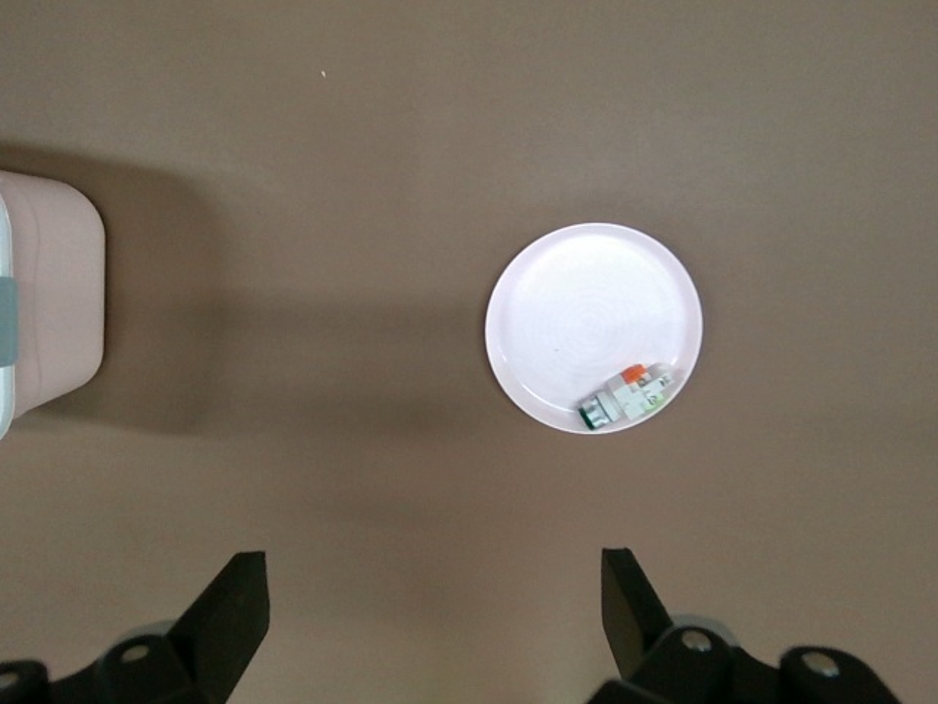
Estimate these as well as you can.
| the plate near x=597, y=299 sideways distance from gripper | right: 4.9 in |
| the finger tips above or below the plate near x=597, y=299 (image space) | below |
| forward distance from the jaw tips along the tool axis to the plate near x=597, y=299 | 13.5 in |
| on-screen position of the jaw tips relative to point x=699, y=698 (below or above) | above |
